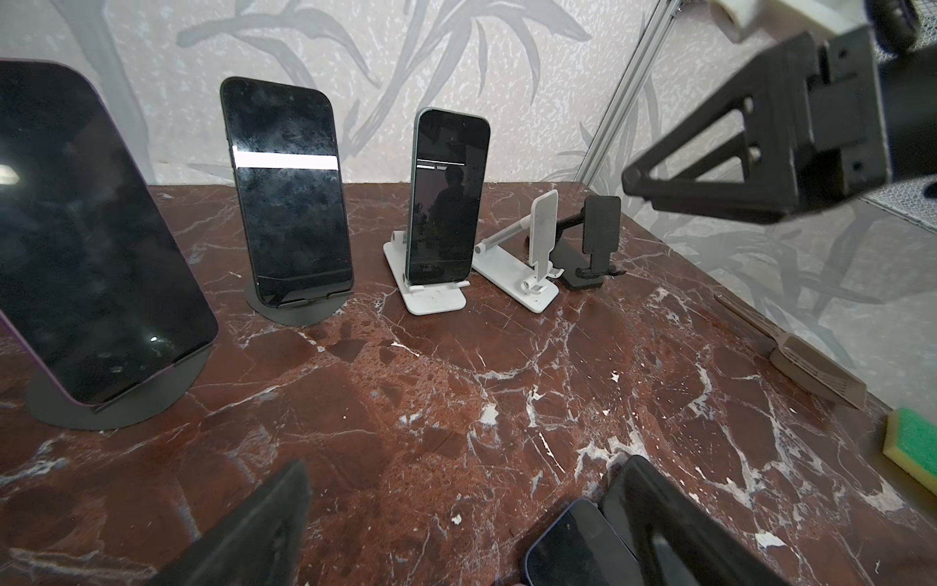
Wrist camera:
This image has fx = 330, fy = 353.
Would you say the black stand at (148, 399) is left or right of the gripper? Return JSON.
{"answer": "left"}
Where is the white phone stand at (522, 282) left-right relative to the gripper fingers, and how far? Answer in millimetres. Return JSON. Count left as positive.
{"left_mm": -70}
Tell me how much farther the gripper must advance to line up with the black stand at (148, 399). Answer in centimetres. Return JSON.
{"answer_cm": 9.6}
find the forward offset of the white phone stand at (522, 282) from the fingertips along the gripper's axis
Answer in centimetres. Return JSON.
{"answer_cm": 30.7}
